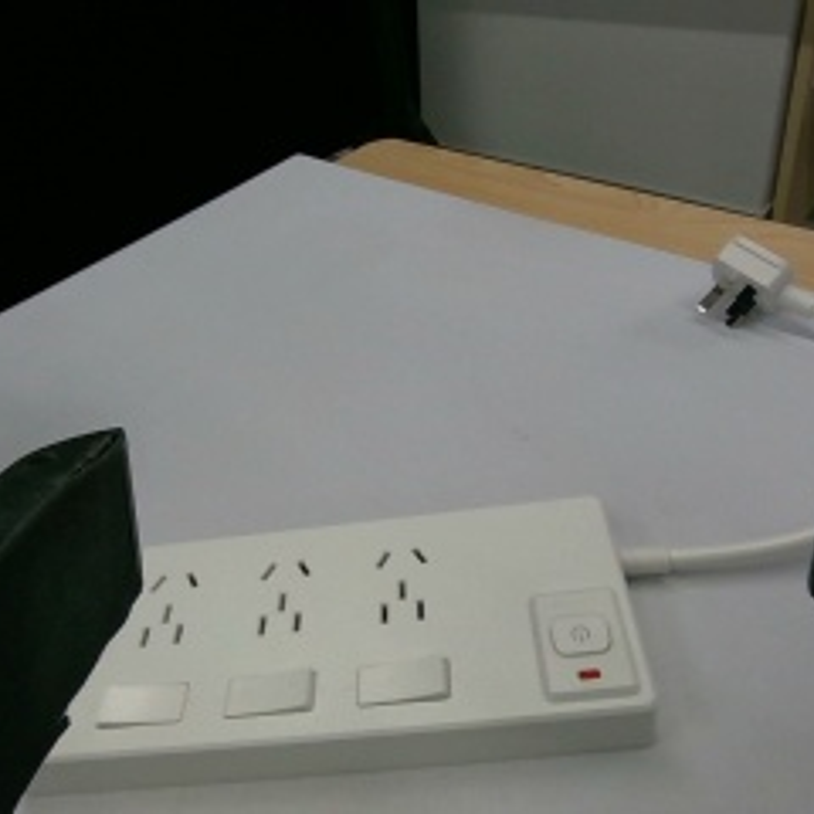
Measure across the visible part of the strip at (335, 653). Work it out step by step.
Real span ≈ 8.7 cm
Opposite edges: (324, 529), (346, 769)
Span in pixels = √((346 − 324)² + (769 − 529)²) = 241 px
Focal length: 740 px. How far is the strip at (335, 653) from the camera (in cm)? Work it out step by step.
Depth = focal length × real span ÷ span in pixels = 740 × 8.7 ÷ 241 = 26.7 cm
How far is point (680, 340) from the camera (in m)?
0.38
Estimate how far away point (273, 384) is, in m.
0.41
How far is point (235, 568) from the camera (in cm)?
28.1
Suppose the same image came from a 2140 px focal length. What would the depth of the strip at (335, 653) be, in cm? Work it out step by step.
Depth = focal length × real span ÷ span in pixels = 2140 × 8.7 ÷ 241 = 77.3 cm
